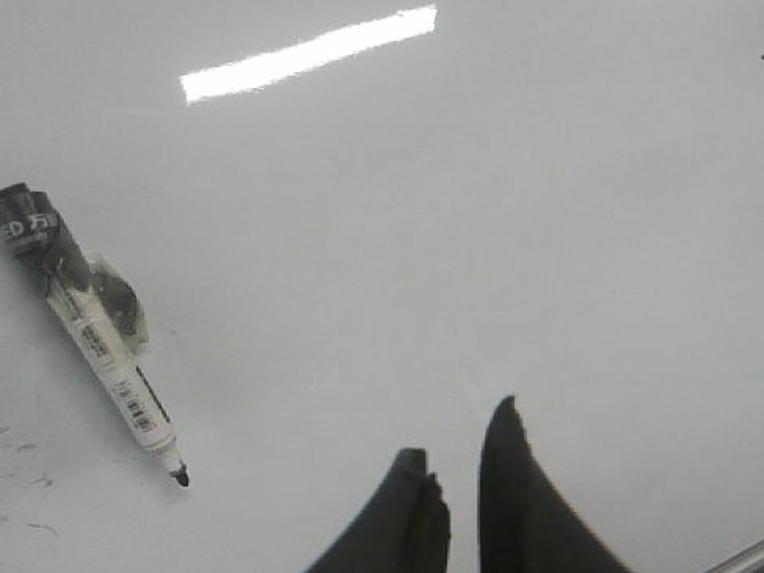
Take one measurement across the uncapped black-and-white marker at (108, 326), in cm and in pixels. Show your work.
Real size ≈ 3.0 cm
Opposite edges: (78, 348), (141, 304)
Size in pixels = √((141 - 78)² + (348 - 304)²) = 77 px
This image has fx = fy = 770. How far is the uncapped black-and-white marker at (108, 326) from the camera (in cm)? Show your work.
Distance from the camera = focal length × real size / size in pixels = 770 × 3.0 / 77 = 30.0 cm
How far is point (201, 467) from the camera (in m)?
0.35
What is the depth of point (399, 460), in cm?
11.7
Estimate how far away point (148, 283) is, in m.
0.32
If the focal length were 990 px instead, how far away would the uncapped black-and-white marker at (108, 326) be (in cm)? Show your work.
Distance from the camera = focal length × real size / size in pixels = 990 × 3.0 / 77 = 38.6 cm
